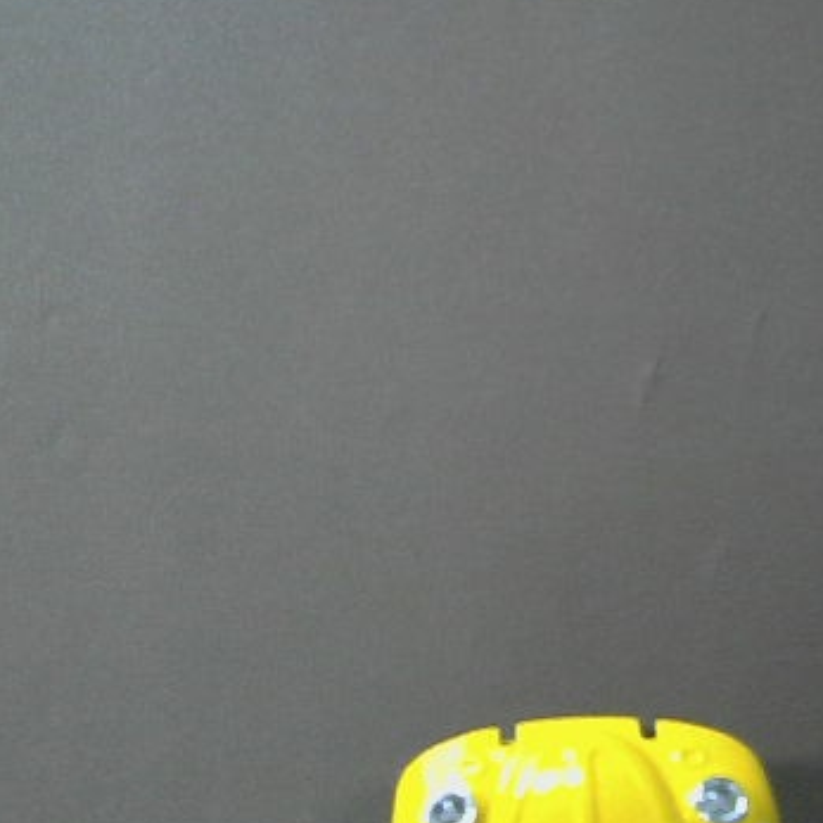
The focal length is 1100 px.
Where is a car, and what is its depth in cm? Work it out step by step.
Location: (549, 793)
Opposite edges: (394, 795), (772, 795)
Apparent span = 772 - 394 = 378 px
Real span ≈ 4.6 cm
Depth = focal length × real span / apparent span = 1100 × 4.6 / 378 = 13.4 cm
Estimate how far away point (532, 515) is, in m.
0.184
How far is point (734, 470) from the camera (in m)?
0.184
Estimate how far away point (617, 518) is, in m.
0.184
